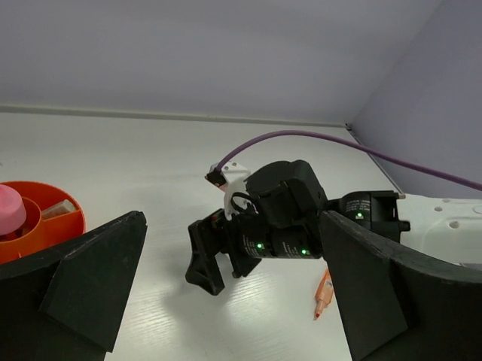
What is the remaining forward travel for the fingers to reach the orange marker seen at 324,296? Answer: Looks like 86 millimetres.
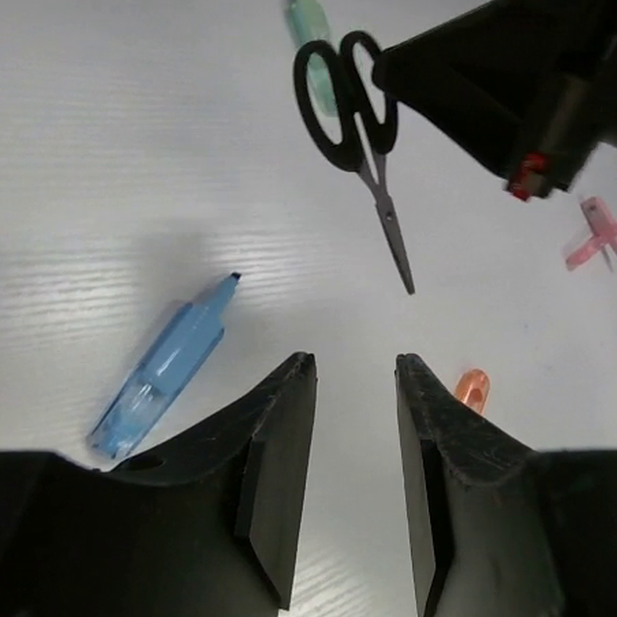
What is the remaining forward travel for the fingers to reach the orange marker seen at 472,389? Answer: Looks like 115 millimetres.
